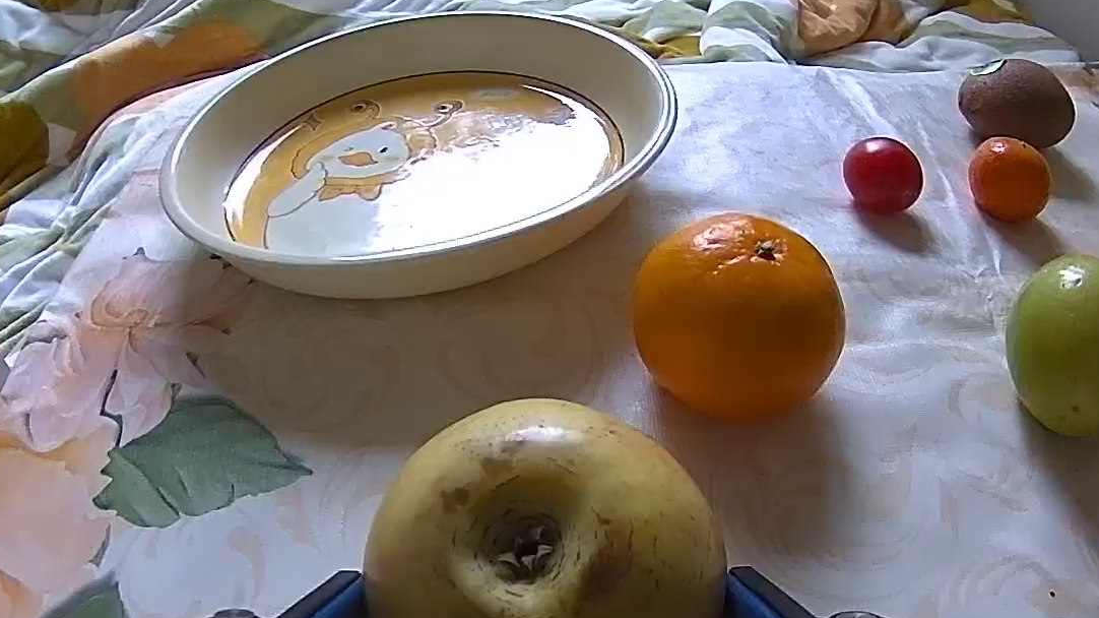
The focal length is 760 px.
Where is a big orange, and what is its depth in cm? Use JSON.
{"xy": [738, 304], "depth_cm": 17.9}
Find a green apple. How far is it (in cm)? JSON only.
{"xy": [1083, 327], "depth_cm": 17.1}
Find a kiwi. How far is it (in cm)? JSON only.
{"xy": [1010, 98], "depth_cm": 28.3}
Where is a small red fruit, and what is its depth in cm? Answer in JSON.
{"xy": [880, 167], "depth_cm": 25.5}
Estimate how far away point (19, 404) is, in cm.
21.7
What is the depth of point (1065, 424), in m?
0.18
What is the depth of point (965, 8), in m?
0.88
